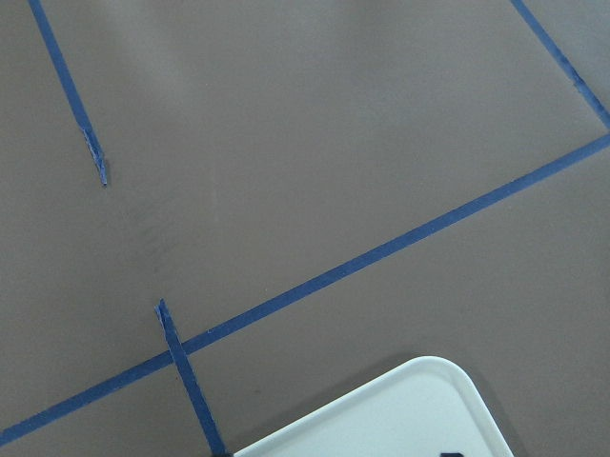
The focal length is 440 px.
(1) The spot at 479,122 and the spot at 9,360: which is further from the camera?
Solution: spot at 479,122
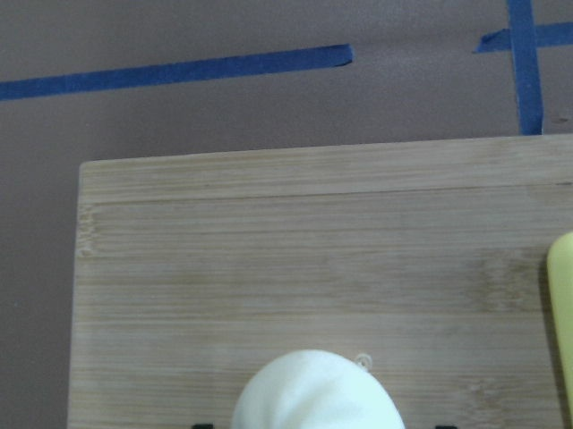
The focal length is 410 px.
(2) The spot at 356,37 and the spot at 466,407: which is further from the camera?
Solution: spot at 356,37
